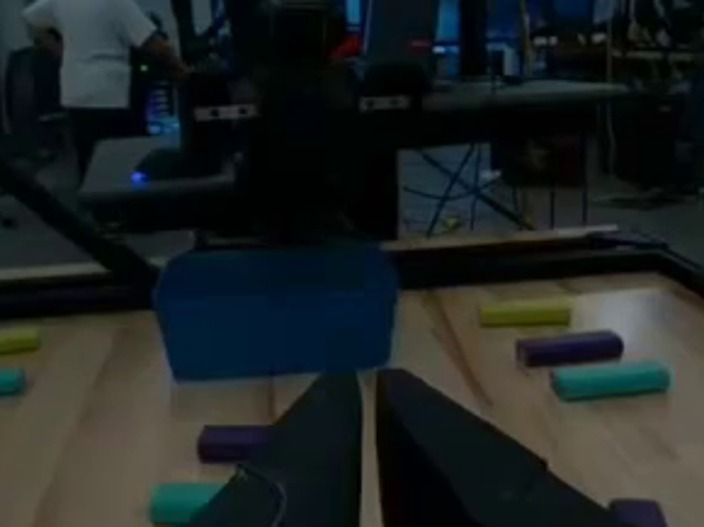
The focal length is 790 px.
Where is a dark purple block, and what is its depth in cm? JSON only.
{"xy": [581, 346], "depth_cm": 58.9}
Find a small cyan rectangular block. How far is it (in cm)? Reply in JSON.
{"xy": [622, 380], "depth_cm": 53.4}
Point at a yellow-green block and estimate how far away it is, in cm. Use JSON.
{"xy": [13, 341], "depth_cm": 67.8}
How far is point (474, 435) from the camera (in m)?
0.08
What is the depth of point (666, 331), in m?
0.63
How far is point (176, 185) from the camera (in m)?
1.02
